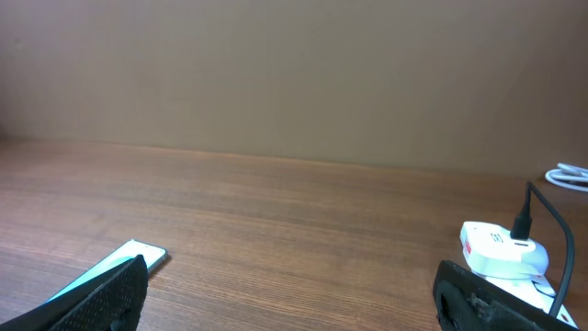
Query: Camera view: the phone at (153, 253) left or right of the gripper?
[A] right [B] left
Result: [B]
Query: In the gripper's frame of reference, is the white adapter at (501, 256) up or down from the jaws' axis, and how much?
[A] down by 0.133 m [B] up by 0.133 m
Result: [A]
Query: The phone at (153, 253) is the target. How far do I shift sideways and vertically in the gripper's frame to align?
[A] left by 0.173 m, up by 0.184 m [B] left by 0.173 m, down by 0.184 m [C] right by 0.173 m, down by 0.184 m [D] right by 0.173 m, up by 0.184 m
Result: [B]
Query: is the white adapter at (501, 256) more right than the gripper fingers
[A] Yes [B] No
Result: [A]
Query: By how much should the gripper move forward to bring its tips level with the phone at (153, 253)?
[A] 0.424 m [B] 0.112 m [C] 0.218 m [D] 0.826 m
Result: [C]
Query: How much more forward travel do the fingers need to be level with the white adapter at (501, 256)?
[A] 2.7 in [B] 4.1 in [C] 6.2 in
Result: [C]
